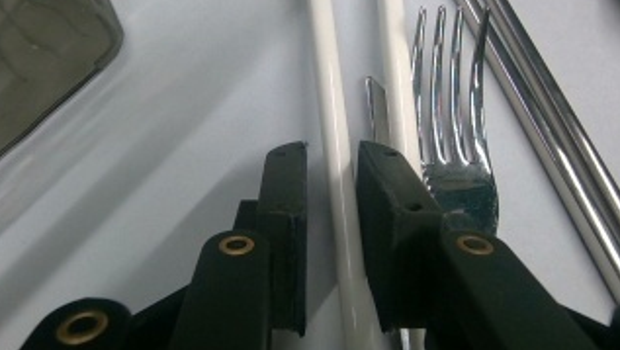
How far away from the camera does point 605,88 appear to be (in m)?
0.14

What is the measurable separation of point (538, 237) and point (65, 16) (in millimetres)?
134

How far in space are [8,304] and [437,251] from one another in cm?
9.7

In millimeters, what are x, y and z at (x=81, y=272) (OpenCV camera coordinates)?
(-56, 24, 102)

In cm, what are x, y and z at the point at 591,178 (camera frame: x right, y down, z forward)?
(8.4, 0.1, 12.9)

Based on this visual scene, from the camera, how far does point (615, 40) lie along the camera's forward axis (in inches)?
5.76

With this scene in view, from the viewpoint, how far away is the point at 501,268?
0.210ft

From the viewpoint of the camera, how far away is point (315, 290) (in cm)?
9.5

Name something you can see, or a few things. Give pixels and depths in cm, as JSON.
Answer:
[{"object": "steel fork", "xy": [454, 102], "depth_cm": 12.9}, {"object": "white chopstick", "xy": [329, 112], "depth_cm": 10.0}]

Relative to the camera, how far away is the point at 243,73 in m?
0.12

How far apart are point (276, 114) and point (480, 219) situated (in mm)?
62

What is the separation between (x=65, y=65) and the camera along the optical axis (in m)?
0.10

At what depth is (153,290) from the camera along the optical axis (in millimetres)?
103

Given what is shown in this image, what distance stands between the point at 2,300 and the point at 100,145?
4.3 centimetres

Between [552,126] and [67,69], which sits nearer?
[67,69]

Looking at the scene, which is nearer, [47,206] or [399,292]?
[399,292]

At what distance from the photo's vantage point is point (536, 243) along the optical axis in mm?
122

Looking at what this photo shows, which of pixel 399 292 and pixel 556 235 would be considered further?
pixel 556 235
